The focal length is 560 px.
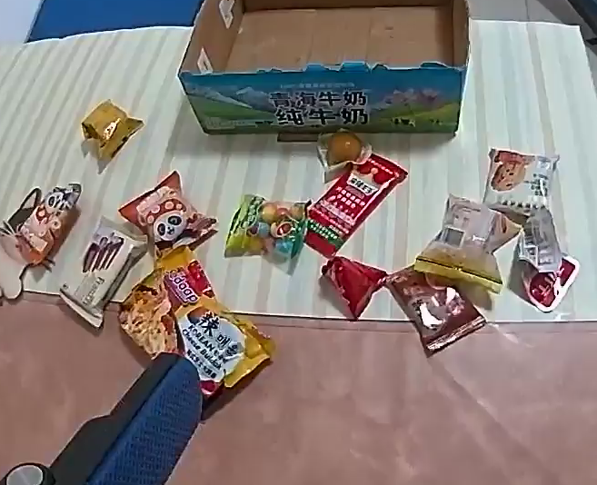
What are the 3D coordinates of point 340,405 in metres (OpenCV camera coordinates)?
(0.035, 0.157, 0.526)

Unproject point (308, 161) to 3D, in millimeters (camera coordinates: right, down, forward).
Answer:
(11, -96, 667)

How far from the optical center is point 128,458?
0.325ft

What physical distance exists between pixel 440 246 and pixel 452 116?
17.8cm

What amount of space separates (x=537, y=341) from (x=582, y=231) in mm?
143

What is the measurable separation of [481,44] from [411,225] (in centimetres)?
30.7

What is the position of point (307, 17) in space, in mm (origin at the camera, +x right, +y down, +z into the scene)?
(3, -330, 786)

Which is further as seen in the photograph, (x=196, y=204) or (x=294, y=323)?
(x=196, y=204)

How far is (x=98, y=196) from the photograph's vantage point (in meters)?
0.702

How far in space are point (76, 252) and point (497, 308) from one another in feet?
1.638

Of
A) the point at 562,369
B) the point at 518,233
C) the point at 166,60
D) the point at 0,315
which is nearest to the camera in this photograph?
the point at 562,369

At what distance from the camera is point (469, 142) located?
640 millimetres

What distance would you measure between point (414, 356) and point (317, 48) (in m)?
0.447

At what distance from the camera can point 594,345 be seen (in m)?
0.500

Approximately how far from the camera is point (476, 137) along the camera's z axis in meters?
0.642

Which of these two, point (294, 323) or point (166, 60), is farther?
point (166, 60)

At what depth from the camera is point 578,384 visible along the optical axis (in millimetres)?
486

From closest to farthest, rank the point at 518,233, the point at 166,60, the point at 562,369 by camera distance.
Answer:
the point at 562,369, the point at 518,233, the point at 166,60

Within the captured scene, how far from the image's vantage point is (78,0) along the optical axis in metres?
1.205

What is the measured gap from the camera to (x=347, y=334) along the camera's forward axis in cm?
55.8

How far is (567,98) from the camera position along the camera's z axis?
64.6cm

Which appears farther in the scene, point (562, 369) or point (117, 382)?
point (117, 382)

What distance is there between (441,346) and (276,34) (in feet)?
1.647
